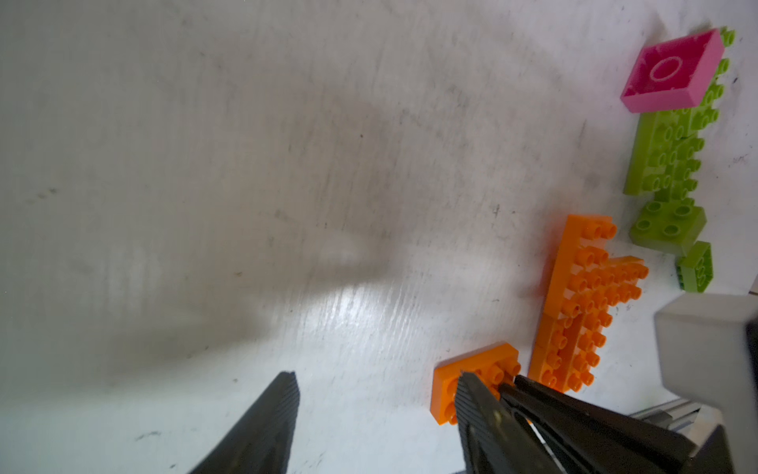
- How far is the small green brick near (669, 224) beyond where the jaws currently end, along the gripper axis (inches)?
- To be level with the small green brick near (669, 224), the gripper must still advance 5 in.
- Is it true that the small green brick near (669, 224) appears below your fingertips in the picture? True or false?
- False.
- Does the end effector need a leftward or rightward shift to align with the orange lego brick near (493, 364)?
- In the photo, the orange lego brick near (493, 364) is found to the right of the gripper.
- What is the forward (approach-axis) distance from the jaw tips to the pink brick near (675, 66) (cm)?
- Counting only the direction the gripper points, the pink brick near (675, 66) is ahead of the jaw tips by 12 cm.
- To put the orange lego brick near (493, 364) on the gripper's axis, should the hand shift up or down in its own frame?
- For pointing at the orange lego brick near (493, 364), the required vertical shift in the gripper's frame is down.
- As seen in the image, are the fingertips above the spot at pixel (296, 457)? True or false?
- True.
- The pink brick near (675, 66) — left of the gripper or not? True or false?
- False.
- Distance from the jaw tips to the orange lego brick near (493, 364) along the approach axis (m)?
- Only counting the approach direction, the orange lego brick near (493, 364) is forward of the fingertip plane by 0.05 m.
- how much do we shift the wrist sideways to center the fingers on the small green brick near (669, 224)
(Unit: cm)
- For the fingers to line up with the small green brick near (669, 224), the hand should shift 22 cm right.
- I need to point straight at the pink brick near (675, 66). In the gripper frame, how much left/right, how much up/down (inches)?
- To line the gripper up with the pink brick near (675, 66) in its own frame, it should move 7 in right and 4 in up.
